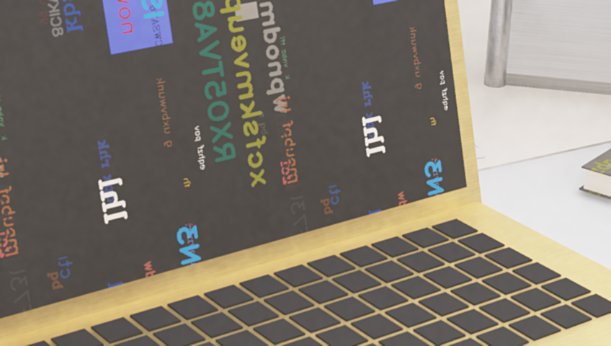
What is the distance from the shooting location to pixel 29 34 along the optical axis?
2.200 ft

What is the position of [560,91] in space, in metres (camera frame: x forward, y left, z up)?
(1.009, -0.159, 0.051)

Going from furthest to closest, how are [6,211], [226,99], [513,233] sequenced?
[513,233]
[226,99]
[6,211]

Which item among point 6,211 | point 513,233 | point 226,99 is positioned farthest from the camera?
point 513,233

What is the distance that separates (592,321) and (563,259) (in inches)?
2.39

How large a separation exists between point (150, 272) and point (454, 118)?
187 millimetres

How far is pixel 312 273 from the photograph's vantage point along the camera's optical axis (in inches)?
29.00

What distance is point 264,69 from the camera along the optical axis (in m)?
0.739

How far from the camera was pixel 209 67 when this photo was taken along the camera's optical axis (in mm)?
722

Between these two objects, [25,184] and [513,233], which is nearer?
[25,184]

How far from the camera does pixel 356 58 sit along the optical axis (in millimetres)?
770

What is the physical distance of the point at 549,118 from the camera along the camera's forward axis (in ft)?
3.162

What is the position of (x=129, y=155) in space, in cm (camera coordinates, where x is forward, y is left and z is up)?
(70.1, 7.6, 0.8)

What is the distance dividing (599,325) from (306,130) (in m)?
0.163

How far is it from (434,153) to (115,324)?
20.0cm

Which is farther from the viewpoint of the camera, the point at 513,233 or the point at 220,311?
the point at 513,233

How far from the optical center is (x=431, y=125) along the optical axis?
2.622 ft

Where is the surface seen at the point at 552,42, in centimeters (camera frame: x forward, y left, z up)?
(107.3, -16.4, 8.7)

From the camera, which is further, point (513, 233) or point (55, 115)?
point (513, 233)

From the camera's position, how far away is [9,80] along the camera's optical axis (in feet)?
2.185

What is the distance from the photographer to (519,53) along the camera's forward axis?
1048 mm

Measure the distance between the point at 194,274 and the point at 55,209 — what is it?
76 millimetres
